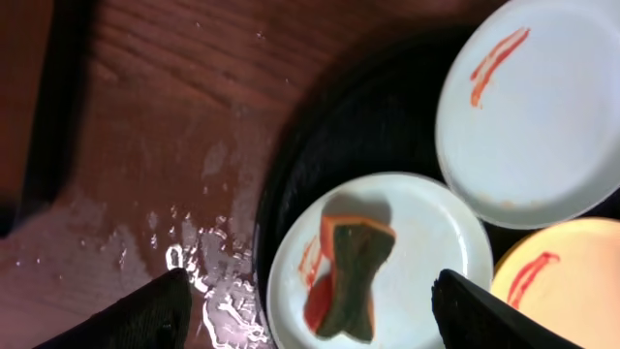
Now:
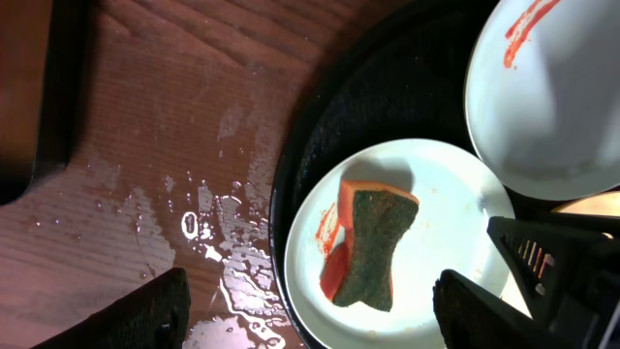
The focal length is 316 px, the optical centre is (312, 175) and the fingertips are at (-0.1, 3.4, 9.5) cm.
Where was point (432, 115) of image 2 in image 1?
[407, 151]
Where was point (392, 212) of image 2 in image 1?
[371, 245]
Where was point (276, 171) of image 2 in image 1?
[259, 206]
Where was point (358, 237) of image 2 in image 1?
[340, 269]
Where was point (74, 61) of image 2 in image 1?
[62, 106]
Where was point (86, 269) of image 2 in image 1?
[66, 310]
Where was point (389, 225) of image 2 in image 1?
[368, 258]
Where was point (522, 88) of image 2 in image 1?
[488, 126]
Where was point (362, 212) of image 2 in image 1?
[342, 246]
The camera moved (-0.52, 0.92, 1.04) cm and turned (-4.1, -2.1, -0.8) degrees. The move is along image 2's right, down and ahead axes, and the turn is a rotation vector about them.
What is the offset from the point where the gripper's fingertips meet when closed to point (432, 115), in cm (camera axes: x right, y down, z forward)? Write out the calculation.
Same point in image 1: (407, 151)
Lens distortion: small
Corrected for the turn = (407, 151) rotated by (4.1, 2.1, 0.8) degrees = (421, 129)
Shift in y = 129 - 115 = 14 px
Pixels from centre = 129 - 175 = -46 px
Depth = (focal length * move down - pixels from centre * move ahead) / shift = (316 * 0.92 - (-46) * 1.04) / 14 = (290.72 - (-47.84)) / 14 = 338.56 / 14 = 24.2 cm
Right of the camera = (x - centre x) * depth / focal length = (432 - 312) * 24.2 / 316 = 9.2 cm
Down from the camera = (y - centre y) * depth / focal length = (115 - 175) * 24.2 / 316 = -4.6 cm
From the fingertips = (right, down, depth) - fingertips = (9.2, -4.6, 24.2) - (-0.1, 3.4, 9.5) = (9.3, -8.0, 14.7) cm
Between the fingers? no
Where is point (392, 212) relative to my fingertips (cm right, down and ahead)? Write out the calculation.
Same point in image 1: (371, 245)
Lens distortion: small
Corrected for the turn = (371, 245) rotated by (4.1, 2.1, 0.8) degrees = (381, 223)
Shift in x = 381 - 392 = -11 px
Pixels from centre = 381 - 312 = 69 px
Depth = (focal length * move right - pixels from centre * move ahead) / shift = (316 * (-0.52) - 69 * 1.04) / (-11) = (-164.32 - 71.76) / (-11) = -236.08 / (-11) = 21.5 cm
Right of the camera = (x - centre x) * depth / focal length = (392 - 312) * 21.5 / 316 = 5.4 cm
Down from the camera = (y - centre y) * depth / focal length = (212 - 175) * 21.5 / 316 = 2.5 cm
From the fingertips = (right, down, depth) - fingertips = (5.4, 2.5, 21.5) - (-0.1, 3.4, 9.5) = (5.5, -0.9, 12.0) cm
Between the fingers? no
